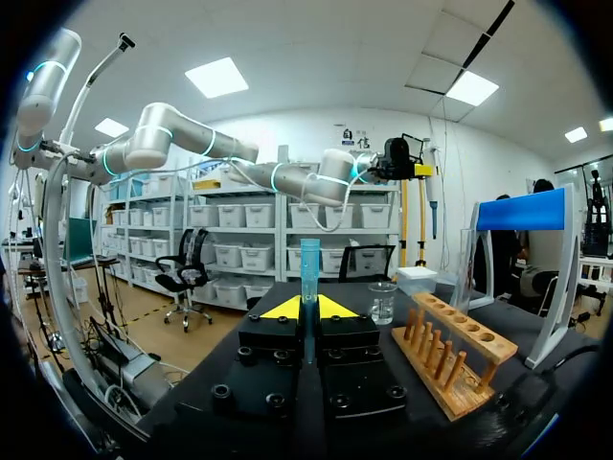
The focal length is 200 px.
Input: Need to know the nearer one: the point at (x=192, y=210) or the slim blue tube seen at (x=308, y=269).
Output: The slim blue tube seen at (x=308, y=269) is closest.
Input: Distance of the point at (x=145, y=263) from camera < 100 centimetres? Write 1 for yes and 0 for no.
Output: 0
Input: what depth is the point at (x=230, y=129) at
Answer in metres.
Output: Maybe 2.569 metres.
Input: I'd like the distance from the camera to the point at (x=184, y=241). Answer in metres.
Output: The camera is 1.871 metres from the point at (x=184, y=241).
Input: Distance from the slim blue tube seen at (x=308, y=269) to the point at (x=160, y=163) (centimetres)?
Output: I'd say 54.6 centimetres.
